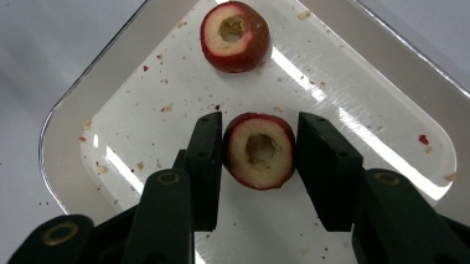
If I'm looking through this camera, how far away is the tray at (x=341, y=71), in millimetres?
114mm
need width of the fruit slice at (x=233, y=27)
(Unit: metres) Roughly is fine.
0.03m
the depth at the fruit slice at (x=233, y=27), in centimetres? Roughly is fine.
11cm
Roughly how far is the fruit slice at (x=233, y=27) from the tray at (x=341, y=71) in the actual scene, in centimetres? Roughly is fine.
5cm
